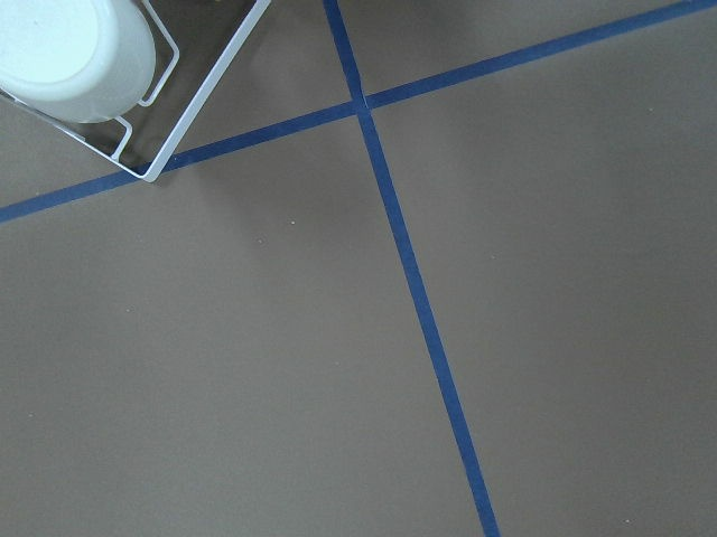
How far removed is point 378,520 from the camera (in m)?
0.347

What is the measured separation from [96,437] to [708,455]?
1.344 ft

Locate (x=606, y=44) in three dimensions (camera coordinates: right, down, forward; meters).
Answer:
(0.167, -0.154, 0.350)

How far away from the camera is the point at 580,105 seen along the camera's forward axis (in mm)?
350

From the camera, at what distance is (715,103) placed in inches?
13.70

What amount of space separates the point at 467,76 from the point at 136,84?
8.26 inches

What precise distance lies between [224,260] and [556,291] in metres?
0.223

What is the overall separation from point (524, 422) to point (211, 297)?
8.90 inches

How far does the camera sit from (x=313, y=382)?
35.0 cm

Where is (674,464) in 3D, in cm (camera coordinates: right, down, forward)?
(21.0, 12.8, 34.4)

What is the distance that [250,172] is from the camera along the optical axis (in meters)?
0.354

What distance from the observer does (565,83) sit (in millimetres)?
350

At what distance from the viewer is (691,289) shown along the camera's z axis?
346 mm

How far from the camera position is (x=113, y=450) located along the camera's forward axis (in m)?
0.352

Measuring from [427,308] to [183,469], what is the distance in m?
0.197

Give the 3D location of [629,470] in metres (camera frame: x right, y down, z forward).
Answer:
(0.179, 0.132, 0.345)

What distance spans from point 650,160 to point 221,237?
0.293 meters

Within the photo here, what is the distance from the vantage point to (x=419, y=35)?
1.158 feet
